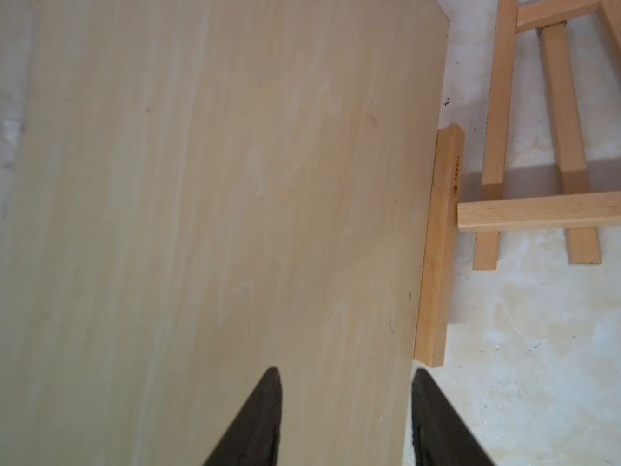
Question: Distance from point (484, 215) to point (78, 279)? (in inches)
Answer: around 10.2 in

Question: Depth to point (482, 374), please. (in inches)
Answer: around 10.6 in

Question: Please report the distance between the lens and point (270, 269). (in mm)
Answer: around 162 mm

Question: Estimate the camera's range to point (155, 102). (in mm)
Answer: around 125 mm

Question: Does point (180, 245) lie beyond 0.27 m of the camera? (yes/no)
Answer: no

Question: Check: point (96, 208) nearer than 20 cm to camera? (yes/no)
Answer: yes

